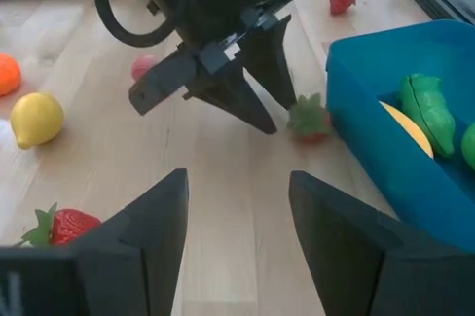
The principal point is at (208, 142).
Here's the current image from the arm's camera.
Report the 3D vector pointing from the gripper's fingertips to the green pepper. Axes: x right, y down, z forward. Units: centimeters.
[16.9, -4.9, 15.1]

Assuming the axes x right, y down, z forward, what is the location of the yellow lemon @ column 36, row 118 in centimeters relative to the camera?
[-15.2, -1.9, 28.0]

